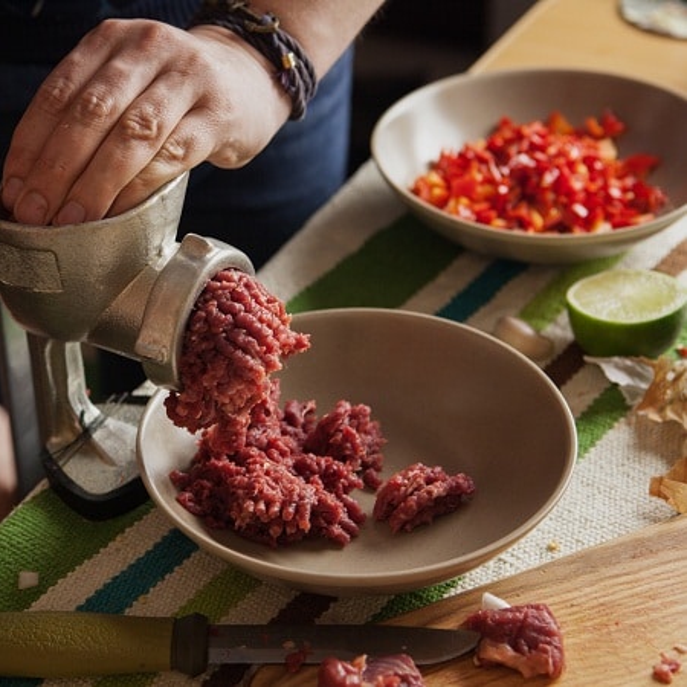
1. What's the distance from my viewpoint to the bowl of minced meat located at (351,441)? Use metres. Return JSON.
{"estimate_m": 0.88}
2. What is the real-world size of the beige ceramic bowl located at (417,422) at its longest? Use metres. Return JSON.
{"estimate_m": 0.20}
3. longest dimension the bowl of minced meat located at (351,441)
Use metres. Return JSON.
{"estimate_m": 0.20}
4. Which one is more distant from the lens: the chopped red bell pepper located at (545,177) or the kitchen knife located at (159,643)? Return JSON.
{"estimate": "chopped red bell pepper"}
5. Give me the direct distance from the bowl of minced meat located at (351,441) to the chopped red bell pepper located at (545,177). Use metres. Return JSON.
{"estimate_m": 0.25}
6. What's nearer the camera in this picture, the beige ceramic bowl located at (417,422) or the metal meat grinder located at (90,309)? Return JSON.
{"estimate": "metal meat grinder"}
